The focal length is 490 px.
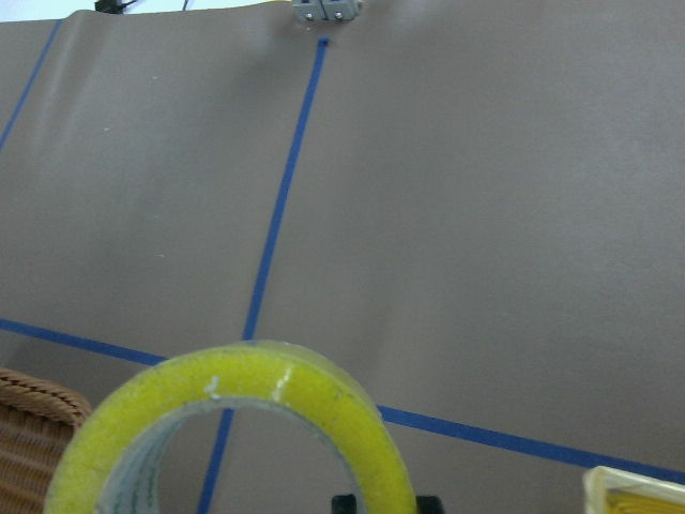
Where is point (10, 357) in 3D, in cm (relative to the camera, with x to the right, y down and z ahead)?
(-34.8, 10.7, 51.5)

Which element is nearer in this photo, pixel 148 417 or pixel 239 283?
pixel 148 417

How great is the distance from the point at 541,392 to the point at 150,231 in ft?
1.31

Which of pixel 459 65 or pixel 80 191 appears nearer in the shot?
pixel 459 65

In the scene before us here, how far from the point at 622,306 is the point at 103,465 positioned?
34.5 cm

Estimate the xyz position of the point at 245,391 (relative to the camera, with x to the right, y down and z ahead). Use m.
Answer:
(-0.025, 0.035, 0.128)

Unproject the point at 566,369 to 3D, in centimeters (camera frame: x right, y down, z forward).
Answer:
(15.8, 8.1, 34.7)

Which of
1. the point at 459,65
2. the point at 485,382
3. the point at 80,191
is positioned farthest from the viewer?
the point at 80,191

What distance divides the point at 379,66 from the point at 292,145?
0.388 feet

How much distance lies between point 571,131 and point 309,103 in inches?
9.90

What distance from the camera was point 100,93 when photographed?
0.63 metres

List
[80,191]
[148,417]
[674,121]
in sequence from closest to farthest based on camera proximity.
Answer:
[148,417], [674,121], [80,191]

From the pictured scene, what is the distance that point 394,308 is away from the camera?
0.40 metres

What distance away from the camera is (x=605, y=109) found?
409mm

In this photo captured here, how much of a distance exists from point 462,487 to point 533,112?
1.013 feet

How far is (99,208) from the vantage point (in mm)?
553

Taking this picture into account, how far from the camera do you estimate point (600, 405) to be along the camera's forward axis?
33.3 cm

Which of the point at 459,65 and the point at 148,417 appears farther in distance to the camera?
the point at 459,65

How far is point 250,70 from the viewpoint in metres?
0.56

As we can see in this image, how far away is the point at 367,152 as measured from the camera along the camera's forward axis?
0.47 meters

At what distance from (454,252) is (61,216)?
1.470 ft

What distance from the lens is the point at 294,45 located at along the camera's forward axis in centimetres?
54.9

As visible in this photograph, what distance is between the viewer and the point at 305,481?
0.38m
